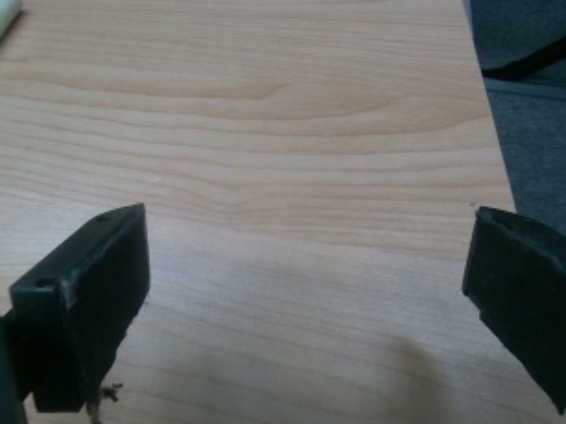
distance from camera to the spot at x=347, y=353 (cm)? No need to be exact. Write numbers in words. twelve centimetres
From this vantage point, how far off is the spot at x=200, y=262 (cm)? No need to be exact. Write numbers in words. thirteen centimetres
Tell me the distance from the viewpoint to the spot at x=157, y=327. Give it in cm. No need to be exact. Write numbers in words. twelve centimetres
